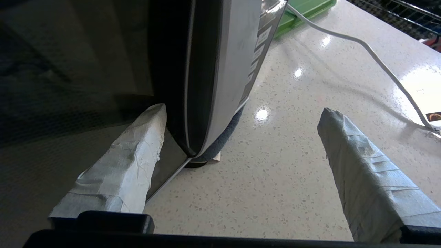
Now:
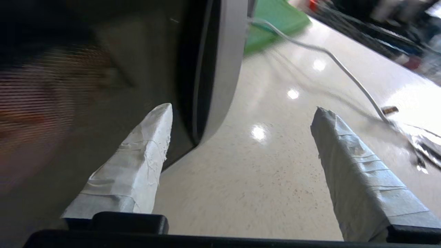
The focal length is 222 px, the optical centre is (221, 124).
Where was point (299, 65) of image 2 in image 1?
[324, 58]
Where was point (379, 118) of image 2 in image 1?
[421, 124]
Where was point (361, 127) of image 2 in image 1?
[400, 136]
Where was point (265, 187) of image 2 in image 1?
[291, 224]
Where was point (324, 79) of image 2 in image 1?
[354, 74]
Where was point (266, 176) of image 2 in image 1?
[291, 207]
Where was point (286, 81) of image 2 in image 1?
[310, 79]
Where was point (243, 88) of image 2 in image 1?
[259, 90]
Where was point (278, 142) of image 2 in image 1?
[304, 160]
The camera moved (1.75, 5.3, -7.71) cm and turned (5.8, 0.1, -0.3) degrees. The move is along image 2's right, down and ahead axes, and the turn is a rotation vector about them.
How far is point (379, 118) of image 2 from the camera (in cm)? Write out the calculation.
Match in image 1: (421, 124)
Lens distortion: small
With the camera's turn undone = (421, 124) rotated by (-5.8, -0.1, 0.3) degrees = (421, 148)
Parallax in x = 421 − 379 = 42 px
Pixels from centre = 421 − 221 = 200 px
Depth = (focal length × move right − pixels from centre × move ahead) / parallax = (222 × 1.75 − 200 × (-7.71)) / 42 = (388.5 − (-1542)) / 42 = 1930.5 / 42 = 46.0 cm
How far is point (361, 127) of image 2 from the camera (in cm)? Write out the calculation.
Match in image 1: (400, 136)
Lens distortion: small
With the camera's turn undone = (400, 136) rotated by (-5.8, -0.1, 0.3) degrees = (401, 160)
Parallax in x = 401 − 361 = 40 px
Pixels from centre = 401 − 221 = 180 px
Depth = (focal length × move right − pixels from centre × move ahead) / parallax = (222 × 1.75 − 180 × (-7.71)) / 40 = (388.5 − (-1387.8)) / 40 = 1776.3 / 40 = 44.4 cm
